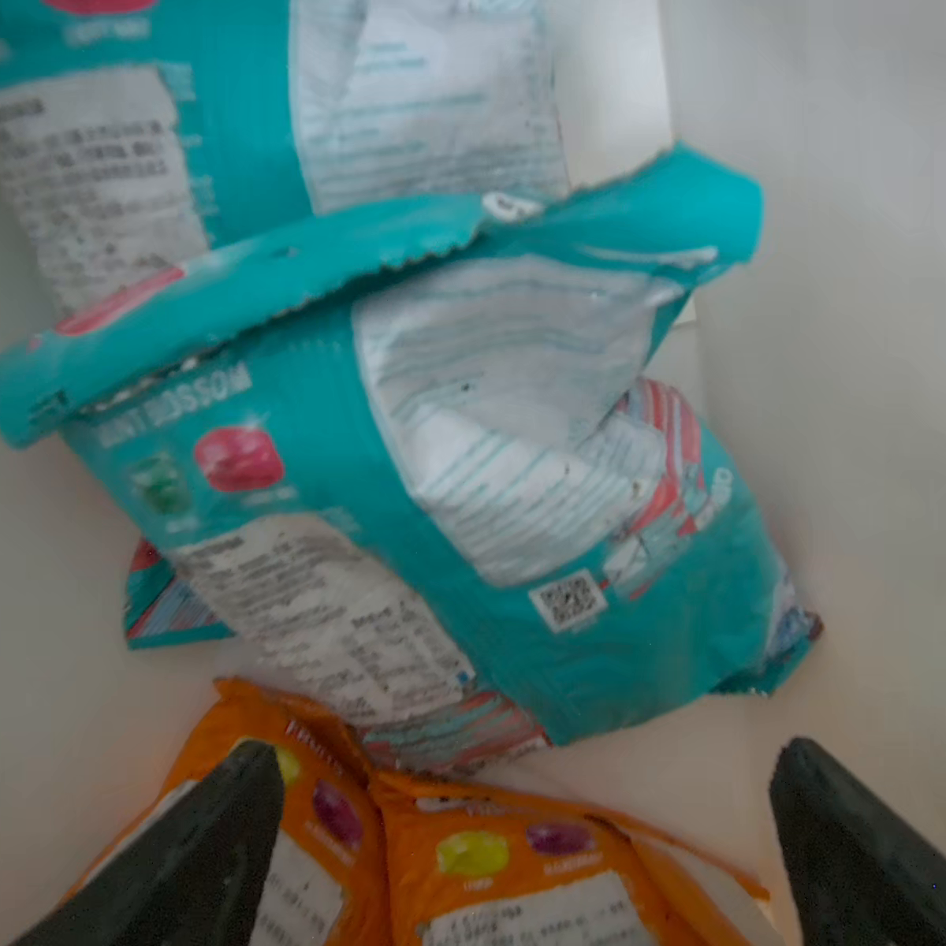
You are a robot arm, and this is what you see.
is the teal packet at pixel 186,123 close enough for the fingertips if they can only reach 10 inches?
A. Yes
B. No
A
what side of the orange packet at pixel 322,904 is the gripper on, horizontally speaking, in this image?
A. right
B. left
A
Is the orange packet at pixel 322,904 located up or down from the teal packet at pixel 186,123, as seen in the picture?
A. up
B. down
B
